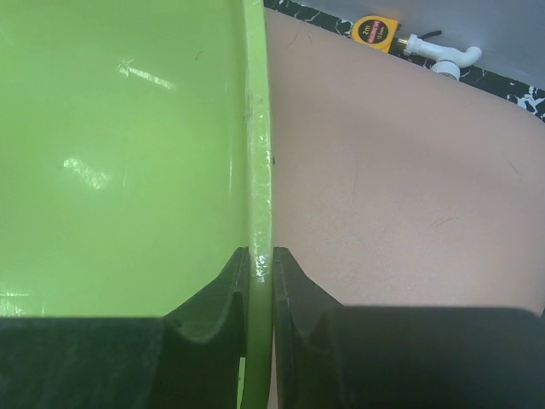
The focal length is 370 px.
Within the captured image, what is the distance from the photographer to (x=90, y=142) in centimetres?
23.4

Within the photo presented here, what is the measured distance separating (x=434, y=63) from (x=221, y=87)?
0.375 metres

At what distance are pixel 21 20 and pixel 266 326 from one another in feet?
0.977

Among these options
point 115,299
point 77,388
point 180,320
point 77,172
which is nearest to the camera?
point 77,388

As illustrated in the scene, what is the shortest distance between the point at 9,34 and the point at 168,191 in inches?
7.14

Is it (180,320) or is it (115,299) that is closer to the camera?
(180,320)

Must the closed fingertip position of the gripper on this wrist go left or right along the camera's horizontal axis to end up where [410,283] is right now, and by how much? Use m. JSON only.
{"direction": "right", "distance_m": 0.078}

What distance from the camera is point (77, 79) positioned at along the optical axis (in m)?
0.249

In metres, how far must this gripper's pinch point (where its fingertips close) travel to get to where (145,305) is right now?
0.094

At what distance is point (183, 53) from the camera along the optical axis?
0.248 m

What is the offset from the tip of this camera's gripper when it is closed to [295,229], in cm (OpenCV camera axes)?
(1.7, -0.6, 6.3)

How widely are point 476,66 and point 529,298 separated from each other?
0.399 m

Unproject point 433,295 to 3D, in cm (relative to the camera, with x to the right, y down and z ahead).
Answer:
(8.5, 4.8, 19.6)

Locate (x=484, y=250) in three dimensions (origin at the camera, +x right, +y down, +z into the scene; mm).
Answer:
(115, 25, 201)

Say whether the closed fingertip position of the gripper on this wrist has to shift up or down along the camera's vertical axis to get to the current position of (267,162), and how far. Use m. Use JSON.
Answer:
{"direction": "up", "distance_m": 0.036}

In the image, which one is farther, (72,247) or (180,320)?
(72,247)

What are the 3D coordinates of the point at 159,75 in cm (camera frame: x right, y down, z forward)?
(-7.5, -8.6, 24.5)

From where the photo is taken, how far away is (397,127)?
227 mm

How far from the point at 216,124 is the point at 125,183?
67 millimetres

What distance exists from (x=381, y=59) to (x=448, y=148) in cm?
7.7

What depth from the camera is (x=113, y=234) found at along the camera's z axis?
21.6cm

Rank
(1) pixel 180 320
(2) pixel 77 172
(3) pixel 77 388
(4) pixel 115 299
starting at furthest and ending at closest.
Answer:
1. (2) pixel 77 172
2. (4) pixel 115 299
3. (1) pixel 180 320
4. (3) pixel 77 388

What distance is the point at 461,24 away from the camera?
18.22 inches

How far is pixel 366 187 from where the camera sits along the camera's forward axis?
21.6 centimetres

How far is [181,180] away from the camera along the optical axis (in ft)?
0.731

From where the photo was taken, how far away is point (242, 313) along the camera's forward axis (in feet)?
0.315

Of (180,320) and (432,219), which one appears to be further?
(432,219)
